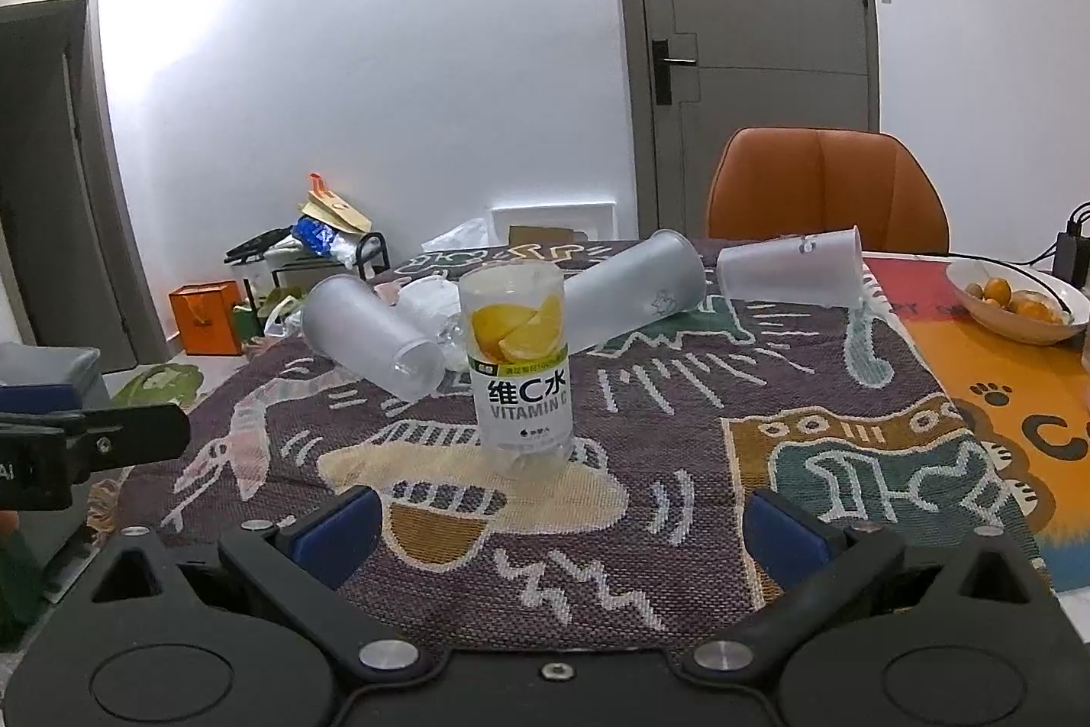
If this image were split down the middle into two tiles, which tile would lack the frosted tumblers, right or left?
right

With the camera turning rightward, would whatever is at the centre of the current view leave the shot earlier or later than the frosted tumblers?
later

